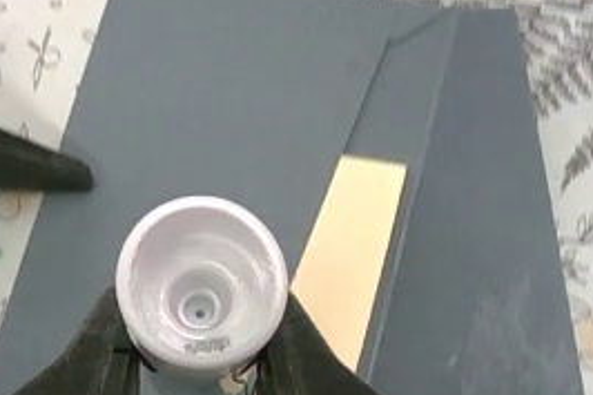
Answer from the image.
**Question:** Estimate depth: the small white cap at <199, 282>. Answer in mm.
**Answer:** about 102 millimetres

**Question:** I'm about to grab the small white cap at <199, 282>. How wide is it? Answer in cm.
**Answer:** about 2.0 centimetres

